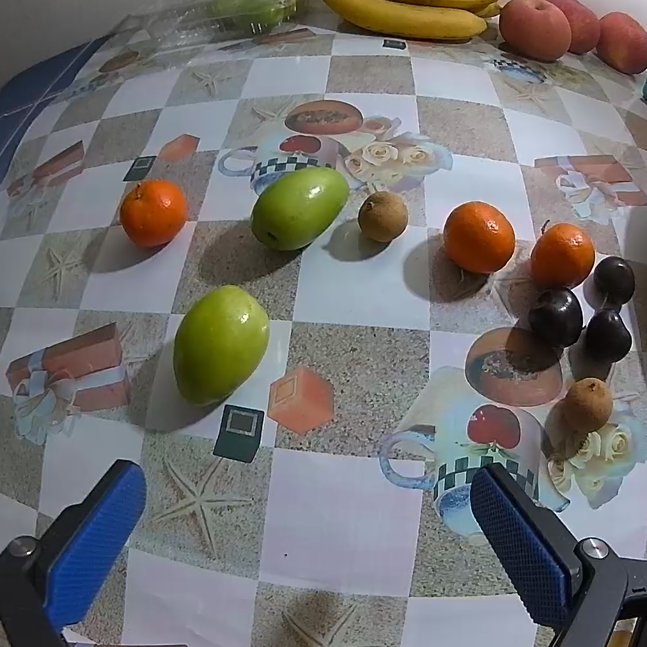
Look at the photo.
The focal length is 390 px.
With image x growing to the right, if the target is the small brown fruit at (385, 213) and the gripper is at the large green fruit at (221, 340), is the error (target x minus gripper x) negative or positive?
positive
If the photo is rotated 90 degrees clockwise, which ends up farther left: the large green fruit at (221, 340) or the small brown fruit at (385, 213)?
the large green fruit
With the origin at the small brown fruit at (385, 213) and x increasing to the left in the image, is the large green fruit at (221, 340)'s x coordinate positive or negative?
positive
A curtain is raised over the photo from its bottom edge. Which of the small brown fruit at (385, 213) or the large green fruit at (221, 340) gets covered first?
the large green fruit
